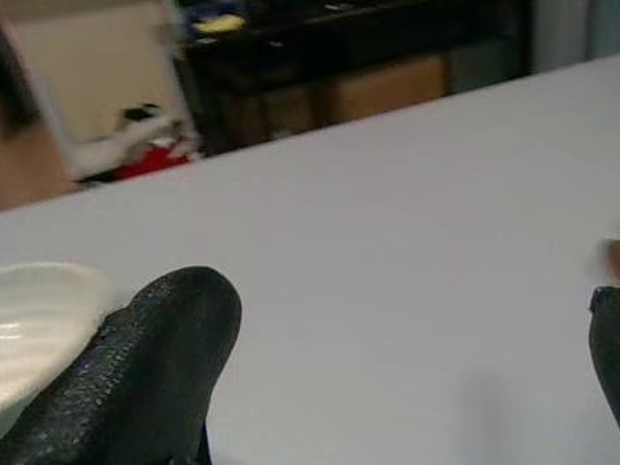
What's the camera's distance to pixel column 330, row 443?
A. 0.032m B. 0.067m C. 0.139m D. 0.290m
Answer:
D
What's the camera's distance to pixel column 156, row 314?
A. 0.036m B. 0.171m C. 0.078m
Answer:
C
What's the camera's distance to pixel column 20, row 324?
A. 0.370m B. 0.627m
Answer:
A
